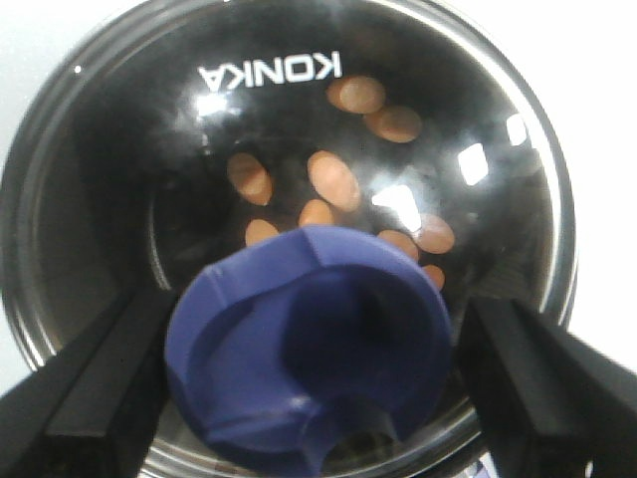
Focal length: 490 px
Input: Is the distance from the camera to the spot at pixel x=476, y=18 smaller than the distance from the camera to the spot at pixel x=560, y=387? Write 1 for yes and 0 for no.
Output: 0
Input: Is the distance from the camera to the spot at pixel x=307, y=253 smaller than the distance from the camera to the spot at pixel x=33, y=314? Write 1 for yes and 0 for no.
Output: 1
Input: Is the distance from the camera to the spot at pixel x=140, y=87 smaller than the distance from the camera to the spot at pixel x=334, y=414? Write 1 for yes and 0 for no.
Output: 0
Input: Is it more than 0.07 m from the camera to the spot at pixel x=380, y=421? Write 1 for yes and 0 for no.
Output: 1
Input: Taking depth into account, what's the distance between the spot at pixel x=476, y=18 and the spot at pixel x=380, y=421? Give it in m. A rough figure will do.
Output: Around 0.20 m
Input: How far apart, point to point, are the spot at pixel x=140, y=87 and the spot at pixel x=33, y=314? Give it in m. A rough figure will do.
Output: Around 0.08 m
